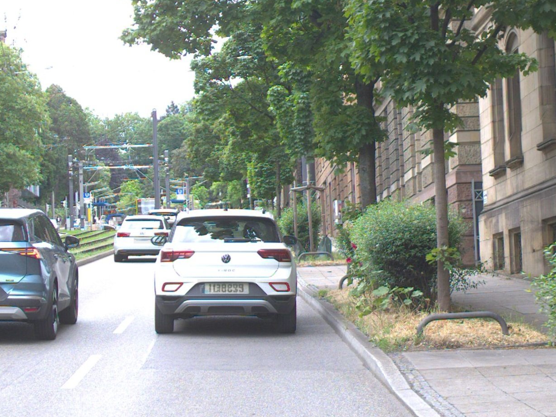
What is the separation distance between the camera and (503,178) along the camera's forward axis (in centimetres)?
3011

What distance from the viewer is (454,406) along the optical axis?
1183 cm

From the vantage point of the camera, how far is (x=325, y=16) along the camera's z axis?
2177 cm

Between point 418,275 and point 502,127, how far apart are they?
529 inches

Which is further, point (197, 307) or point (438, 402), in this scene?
point (197, 307)

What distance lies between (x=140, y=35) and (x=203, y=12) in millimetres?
1311

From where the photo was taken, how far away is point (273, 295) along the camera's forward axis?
18.1 m

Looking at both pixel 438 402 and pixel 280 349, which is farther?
pixel 280 349

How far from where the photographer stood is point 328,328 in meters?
20.4

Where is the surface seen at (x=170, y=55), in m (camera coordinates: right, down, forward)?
(-1.72, -2.43, 24.80)

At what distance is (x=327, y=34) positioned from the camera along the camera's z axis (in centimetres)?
2505

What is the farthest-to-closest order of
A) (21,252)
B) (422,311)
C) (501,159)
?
(501,159), (422,311), (21,252)

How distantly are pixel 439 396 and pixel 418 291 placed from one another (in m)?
5.05

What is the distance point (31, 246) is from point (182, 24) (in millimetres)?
7418

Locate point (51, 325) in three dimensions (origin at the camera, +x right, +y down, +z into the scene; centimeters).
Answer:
(-254, 130, 1735)

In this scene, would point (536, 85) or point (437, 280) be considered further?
point (536, 85)

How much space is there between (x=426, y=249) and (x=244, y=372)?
2.94 m

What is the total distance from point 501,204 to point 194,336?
41.1 ft

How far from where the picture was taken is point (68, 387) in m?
13.7

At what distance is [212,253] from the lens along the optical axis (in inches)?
716

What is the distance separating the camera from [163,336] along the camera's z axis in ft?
63.6

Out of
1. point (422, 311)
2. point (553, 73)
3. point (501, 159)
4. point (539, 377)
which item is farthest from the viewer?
point (501, 159)

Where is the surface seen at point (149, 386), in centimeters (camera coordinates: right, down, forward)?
(-115, 158, 1376)
